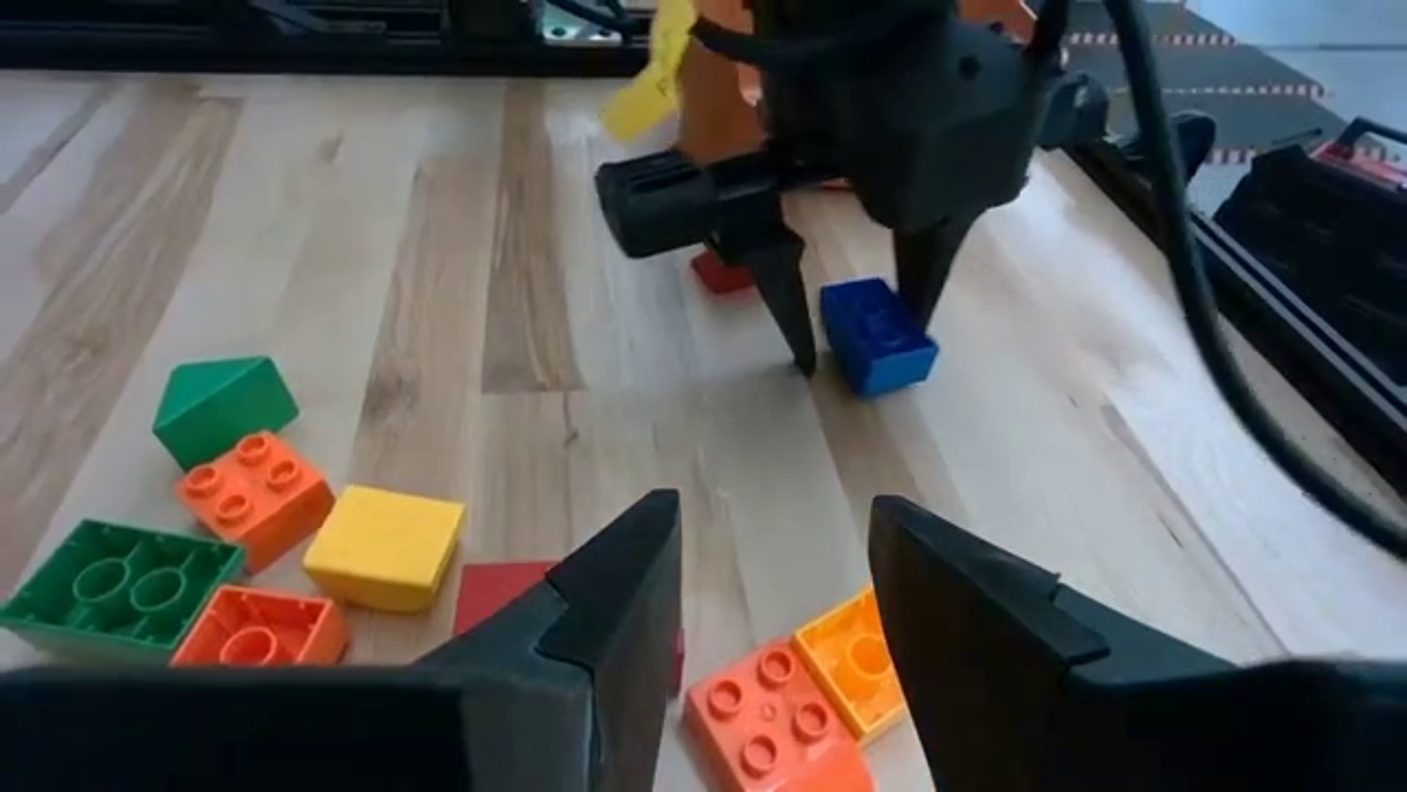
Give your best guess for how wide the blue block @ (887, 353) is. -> It's about 3.4 centimeters across.
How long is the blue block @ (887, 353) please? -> 5.0 centimeters.
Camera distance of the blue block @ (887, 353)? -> It's about 28.3 centimeters away.
